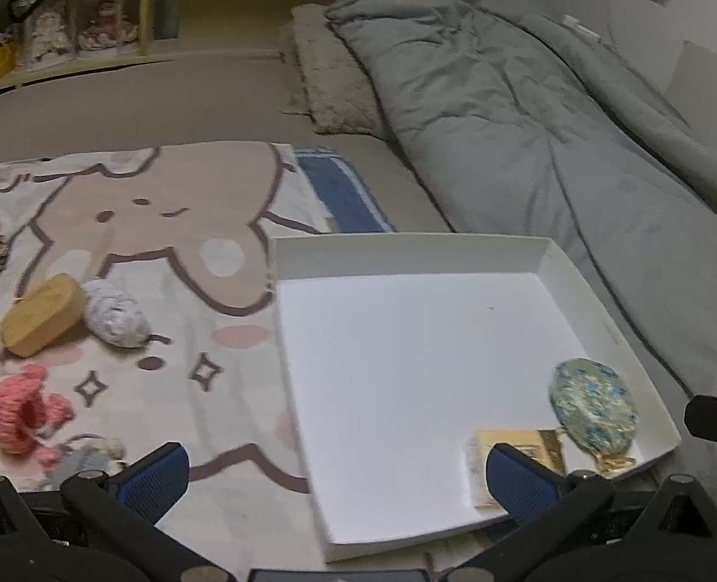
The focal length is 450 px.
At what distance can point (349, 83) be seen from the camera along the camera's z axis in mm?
785

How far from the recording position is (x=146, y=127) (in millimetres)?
688

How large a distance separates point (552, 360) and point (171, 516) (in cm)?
36.2

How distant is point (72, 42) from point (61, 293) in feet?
3.328

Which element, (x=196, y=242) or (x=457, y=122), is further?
(x=457, y=122)

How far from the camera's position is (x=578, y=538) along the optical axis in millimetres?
70

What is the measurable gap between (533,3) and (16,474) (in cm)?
115.4

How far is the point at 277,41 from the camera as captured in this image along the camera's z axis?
111.6 cm

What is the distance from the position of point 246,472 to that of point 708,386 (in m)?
0.393

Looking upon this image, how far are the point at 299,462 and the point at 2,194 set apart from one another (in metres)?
0.549

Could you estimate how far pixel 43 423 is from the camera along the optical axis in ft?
0.858

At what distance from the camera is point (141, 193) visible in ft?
1.696

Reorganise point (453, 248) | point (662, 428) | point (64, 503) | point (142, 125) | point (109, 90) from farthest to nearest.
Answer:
point (109, 90), point (142, 125), point (453, 248), point (662, 428), point (64, 503)

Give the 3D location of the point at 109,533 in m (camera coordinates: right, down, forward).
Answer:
(-0.045, 0.042, 0.063)

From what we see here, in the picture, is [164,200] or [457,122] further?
[457,122]

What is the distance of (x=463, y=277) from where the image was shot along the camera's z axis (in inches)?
18.79

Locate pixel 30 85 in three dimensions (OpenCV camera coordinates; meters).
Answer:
(-0.789, -0.539, 0.809)

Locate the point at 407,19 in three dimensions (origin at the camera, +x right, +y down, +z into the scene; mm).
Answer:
(95, -512, 733)

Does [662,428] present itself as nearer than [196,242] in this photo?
Yes

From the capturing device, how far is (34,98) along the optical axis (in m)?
0.748

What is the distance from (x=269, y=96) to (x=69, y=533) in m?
0.938

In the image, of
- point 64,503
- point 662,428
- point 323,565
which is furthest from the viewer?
point 662,428

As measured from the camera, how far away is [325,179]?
0.595m
